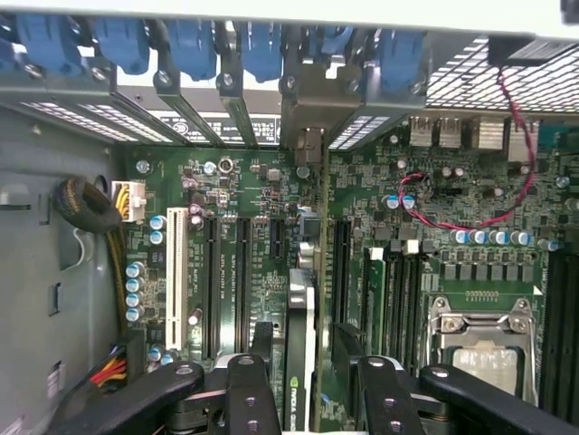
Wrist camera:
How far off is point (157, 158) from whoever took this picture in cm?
~22.2 centimetres
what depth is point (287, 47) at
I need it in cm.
~11.0 centimetres
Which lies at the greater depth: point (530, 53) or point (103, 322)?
point (103, 322)
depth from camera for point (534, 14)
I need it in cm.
~7.6 centimetres
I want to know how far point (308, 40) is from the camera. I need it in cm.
~10.8 centimetres
